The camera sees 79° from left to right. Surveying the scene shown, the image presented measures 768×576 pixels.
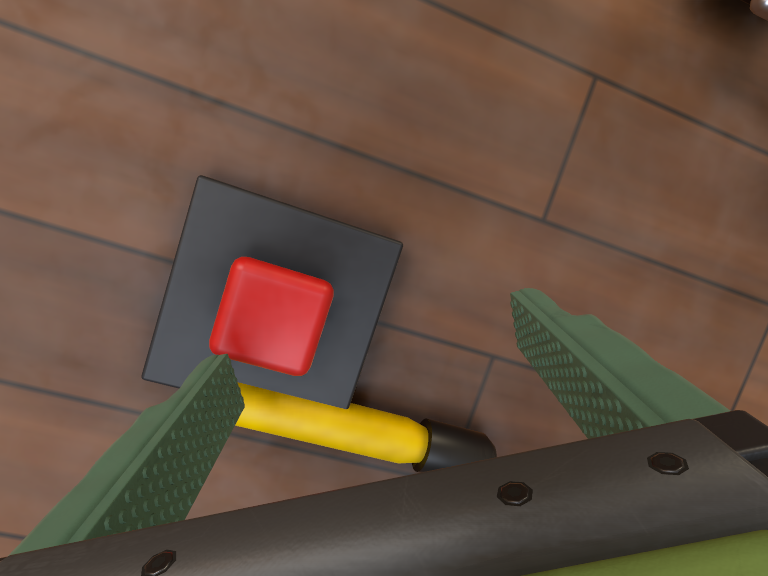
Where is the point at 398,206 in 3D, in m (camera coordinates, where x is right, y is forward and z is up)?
(0.008, 0.243, 0.042)

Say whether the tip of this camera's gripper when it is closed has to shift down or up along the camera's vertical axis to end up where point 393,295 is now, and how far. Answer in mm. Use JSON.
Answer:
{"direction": "up", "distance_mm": 21}

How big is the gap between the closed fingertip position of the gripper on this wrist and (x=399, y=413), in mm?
91

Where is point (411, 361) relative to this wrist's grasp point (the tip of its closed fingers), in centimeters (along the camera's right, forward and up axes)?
(1.9, 7.4, -1.6)

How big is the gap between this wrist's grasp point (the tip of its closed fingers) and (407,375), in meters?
0.081

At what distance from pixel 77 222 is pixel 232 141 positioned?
82 mm

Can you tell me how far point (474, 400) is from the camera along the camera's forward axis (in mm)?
268

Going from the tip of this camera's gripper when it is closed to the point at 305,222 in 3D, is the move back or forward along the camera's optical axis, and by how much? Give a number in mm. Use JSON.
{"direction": "forward", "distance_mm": 36}

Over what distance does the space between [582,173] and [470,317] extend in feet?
0.326

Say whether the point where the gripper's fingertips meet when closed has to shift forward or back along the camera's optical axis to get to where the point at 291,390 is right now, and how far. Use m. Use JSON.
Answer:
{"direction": "forward", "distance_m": 0.048}

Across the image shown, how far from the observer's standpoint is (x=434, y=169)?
0.243m

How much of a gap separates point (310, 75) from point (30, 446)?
0.230m

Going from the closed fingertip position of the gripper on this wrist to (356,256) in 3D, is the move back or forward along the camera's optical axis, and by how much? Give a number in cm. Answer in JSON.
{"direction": "forward", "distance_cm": 4.2}

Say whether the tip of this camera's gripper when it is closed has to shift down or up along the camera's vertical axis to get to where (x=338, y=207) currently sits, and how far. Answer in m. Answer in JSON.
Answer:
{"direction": "up", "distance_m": 0.066}

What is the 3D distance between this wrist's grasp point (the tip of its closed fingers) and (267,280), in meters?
0.056

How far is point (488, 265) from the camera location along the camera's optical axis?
256 mm

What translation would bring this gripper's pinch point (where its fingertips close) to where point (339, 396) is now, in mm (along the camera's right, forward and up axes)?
(-18, 52, -30)

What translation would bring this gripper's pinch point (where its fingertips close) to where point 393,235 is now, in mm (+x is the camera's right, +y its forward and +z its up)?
(9, 61, 52)

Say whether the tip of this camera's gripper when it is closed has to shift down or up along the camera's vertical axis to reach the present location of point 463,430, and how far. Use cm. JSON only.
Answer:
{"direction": "down", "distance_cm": 5.3}

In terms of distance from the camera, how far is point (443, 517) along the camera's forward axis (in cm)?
6.2
